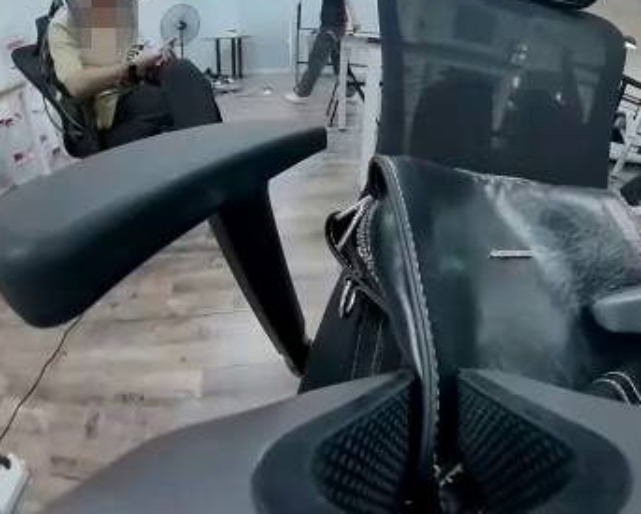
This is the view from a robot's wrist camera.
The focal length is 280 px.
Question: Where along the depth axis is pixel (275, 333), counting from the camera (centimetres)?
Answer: 29.0

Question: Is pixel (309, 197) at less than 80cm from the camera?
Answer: no

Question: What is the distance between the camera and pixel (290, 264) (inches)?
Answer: 44.5

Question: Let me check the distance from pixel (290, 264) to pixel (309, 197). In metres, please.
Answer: 0.529

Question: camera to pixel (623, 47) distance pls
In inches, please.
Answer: 9.9

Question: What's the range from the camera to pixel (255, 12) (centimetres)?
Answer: 394.6

